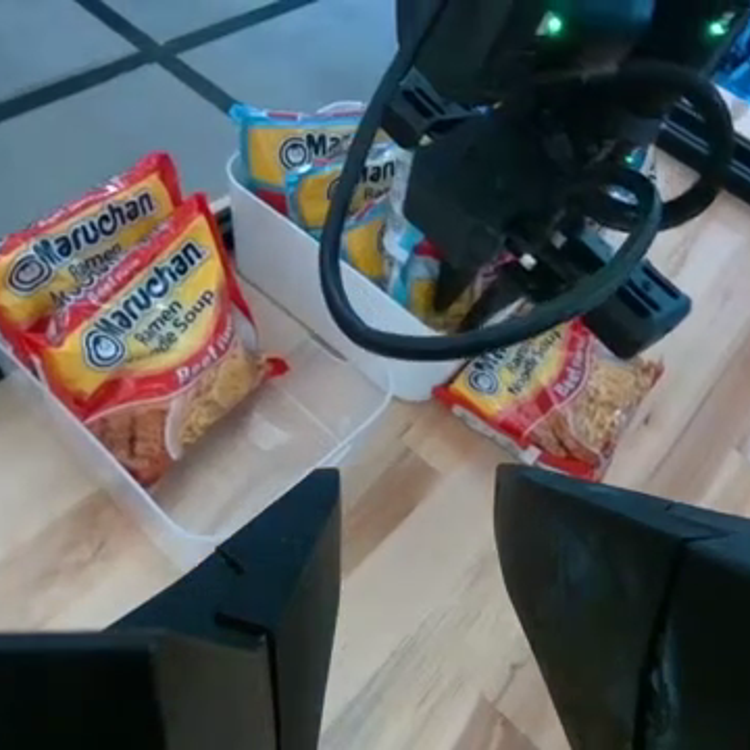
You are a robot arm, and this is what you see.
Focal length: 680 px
The off-center distance of the red Maruchan packet at <44, 263> from the gripper centerline is 16.2 cm left.
Ignoring sideways offset, the red Maruchan packet at <44, 263> is ahead of the fingertips along the gripper's axis by 23.1 cm.
